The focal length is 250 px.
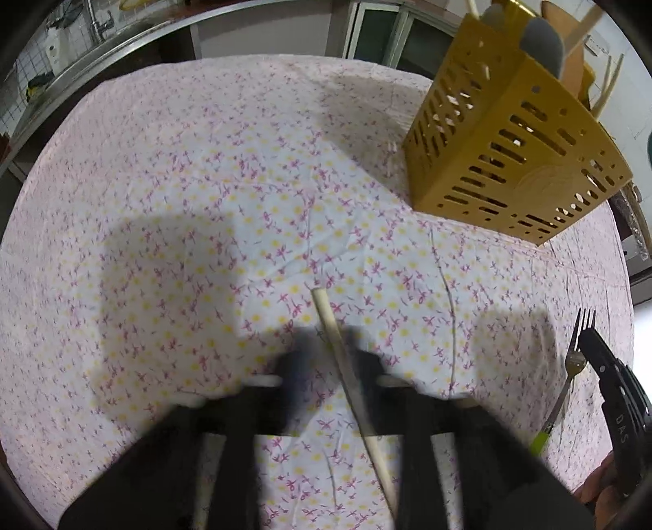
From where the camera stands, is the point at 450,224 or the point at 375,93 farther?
the point at 375,93

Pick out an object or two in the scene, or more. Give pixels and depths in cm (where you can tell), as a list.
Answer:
- floral-clothed worktop [183,184]: 14.5 cm
- single pale chopstick [346,367]: 12.6 cm
- yellow slotted utensil holder [509,163]: 10.4 cm
- green handle [540,443]

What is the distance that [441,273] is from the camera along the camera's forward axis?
0.15 metres

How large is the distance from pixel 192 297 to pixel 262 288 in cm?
4.2

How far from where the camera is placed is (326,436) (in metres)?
0.11

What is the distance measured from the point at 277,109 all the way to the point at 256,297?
15.6 cm

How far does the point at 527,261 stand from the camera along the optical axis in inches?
6.54

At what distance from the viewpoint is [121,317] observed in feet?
0.37

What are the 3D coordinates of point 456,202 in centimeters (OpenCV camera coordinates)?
(8.8, -4.3, 14.9)

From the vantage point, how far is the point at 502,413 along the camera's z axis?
0.12 metres

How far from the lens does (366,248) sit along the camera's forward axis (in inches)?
5.83

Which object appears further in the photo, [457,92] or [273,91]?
[273,91]

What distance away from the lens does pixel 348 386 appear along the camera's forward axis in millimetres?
122

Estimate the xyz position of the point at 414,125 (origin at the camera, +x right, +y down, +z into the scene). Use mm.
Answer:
(69, -111, 164)

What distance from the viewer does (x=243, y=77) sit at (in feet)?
0.64

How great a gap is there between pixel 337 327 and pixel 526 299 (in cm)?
15.8

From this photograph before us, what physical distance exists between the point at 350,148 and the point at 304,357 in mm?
146

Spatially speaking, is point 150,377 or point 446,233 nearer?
point 150,377
